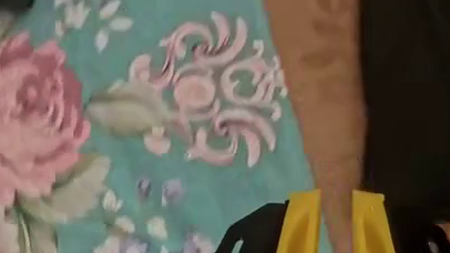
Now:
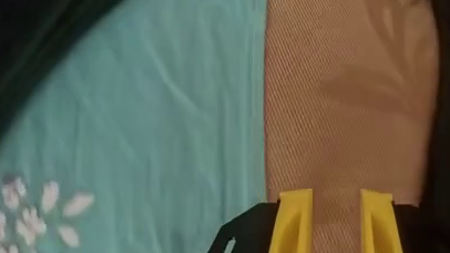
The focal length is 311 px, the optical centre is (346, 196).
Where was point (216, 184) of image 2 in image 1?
out of view
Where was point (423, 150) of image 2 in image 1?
out of view
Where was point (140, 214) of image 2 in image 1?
out of view
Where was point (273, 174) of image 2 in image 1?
out of view
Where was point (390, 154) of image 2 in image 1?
out of view
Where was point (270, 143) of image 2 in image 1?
out of view
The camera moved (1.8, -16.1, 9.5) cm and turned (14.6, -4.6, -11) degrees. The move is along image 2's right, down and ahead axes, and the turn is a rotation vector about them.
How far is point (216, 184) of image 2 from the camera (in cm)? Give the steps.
In image 1: out of view, so can't triangulate
Depth ≈ 15.5 cm
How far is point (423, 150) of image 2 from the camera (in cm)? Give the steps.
In image 1: out of view, so can't triangulate
Depth ≈ 21.3 cm
